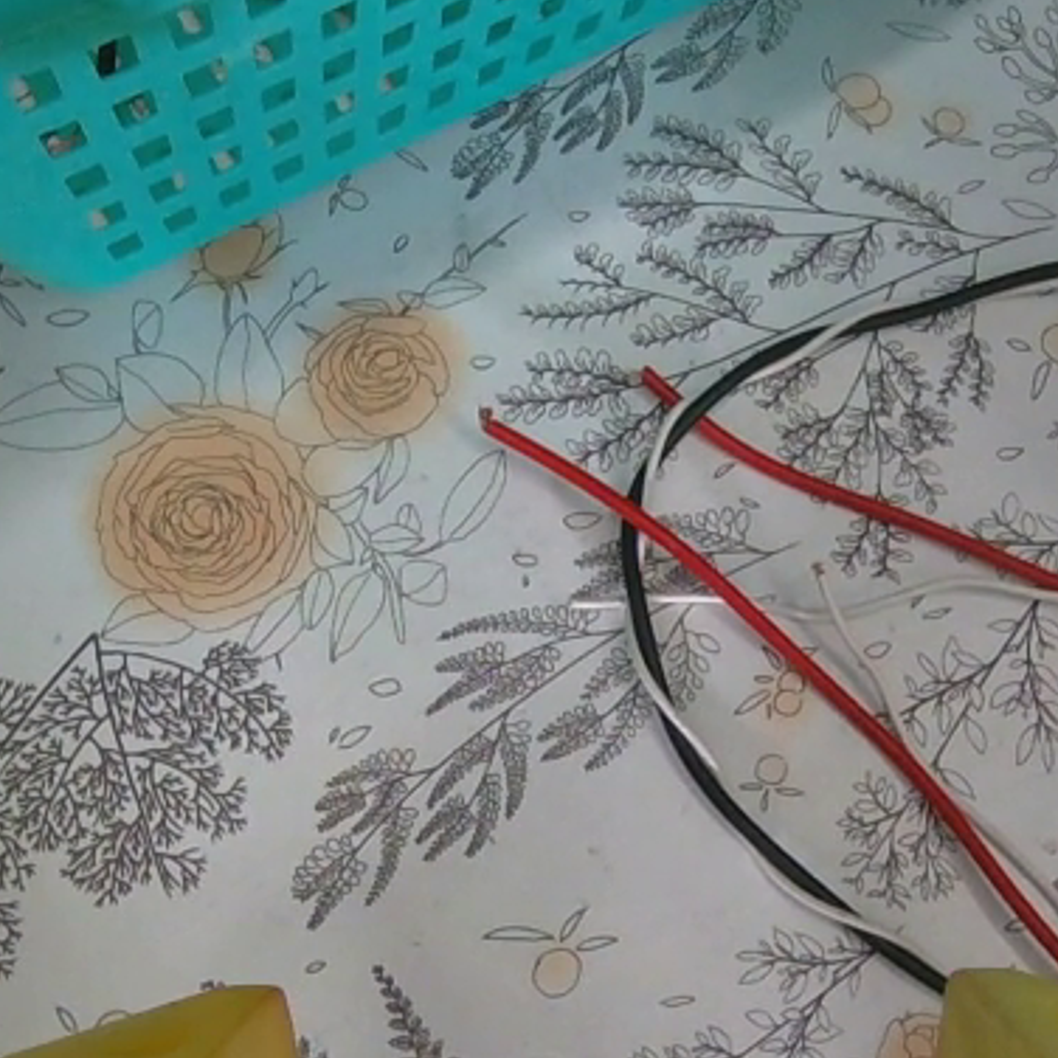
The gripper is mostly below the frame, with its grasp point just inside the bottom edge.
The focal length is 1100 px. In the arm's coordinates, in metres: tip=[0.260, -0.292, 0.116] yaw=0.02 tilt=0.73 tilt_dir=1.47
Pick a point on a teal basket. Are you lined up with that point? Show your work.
Teal basket: at (85, 111)
Going straight down, the gripper lands at: (555, 985)
Gap right in the image ~ -0.065 m
Gap up in the image ~ 0.112 m
Image right, in the arm's axes = (cos(yaw), sin(yaw)) = (cos(0.02), sin(0.02)) = (1.000, 0.020)
Image up, in the arm's axes = (-sin(yaw), cos(yaw)) = (-0.020, 1.000)
Move = gap right * image right + gap up * image up = -0.065 * (1.000, 0.020) + 0.112 * (-0.020, 1.000) = (-0.067, 0.111) m
New position = tip + move = (0.260, -0.292) + (-0.067, 0.111) = (0.193, -0.181) m
Distance to move = sqrt((-0.067)**2 + 0.111**2) = 0.130 m
Lined up (within 0.02 m)? 0.130 >= 0.02, so no
